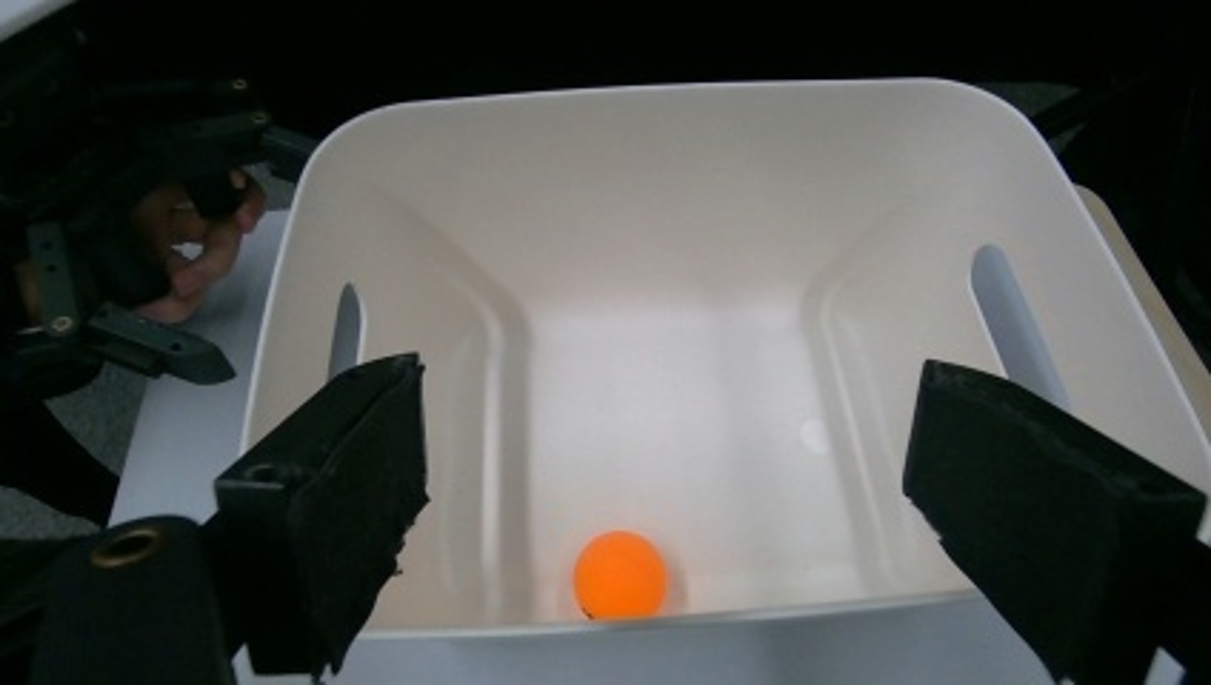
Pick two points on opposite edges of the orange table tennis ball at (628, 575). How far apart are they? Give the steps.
Actual size ≈ 4.1 cm
Endpoints: (575, 575), (666, 575)
Apparent size = 666 − 575 = 91 px
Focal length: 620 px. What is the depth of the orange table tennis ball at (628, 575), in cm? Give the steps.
Depth = focal length × actual size / apparent size = 620 × 4.1 / 91 = 27.9 cm
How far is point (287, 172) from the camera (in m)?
0.27
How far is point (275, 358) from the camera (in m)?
0.18
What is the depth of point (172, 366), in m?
0.21
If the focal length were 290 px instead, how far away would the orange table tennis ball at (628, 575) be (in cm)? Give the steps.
Depth = focal length × actual size / apparent size = 290 × 4.1 / 91 = 13.1 cm
